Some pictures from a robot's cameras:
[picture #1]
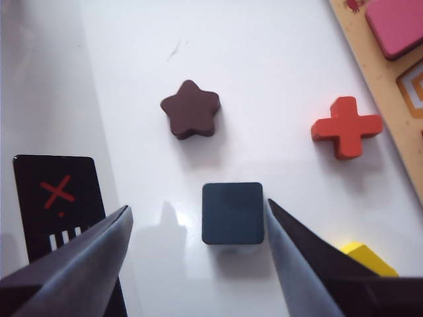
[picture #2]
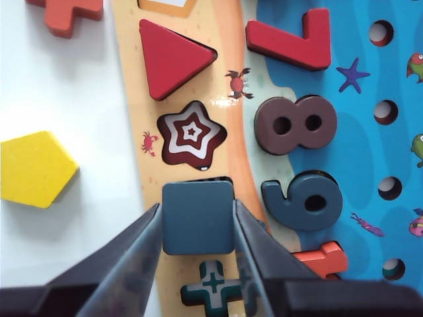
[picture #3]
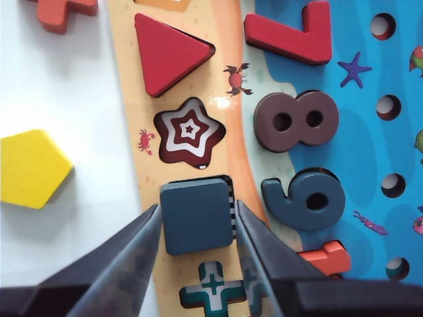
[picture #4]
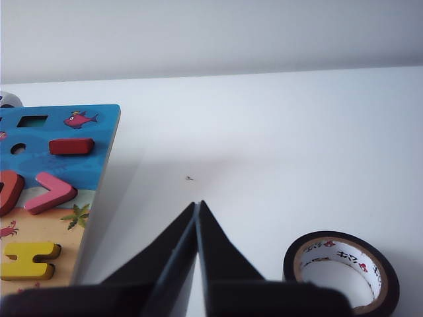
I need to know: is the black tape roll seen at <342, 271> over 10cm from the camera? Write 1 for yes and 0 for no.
1
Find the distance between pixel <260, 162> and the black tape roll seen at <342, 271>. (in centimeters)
Around 13.4cm
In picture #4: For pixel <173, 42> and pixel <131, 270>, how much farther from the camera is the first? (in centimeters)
Around 46.3cm
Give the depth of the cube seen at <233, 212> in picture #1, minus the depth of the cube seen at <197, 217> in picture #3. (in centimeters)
2.1cm
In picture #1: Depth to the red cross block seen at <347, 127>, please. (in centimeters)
Around 15.7cm
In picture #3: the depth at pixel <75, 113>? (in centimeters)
Around 14.2cm
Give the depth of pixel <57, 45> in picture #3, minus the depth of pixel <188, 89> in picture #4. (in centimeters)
-34.9cm
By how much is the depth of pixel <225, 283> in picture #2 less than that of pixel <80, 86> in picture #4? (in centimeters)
38.0cm
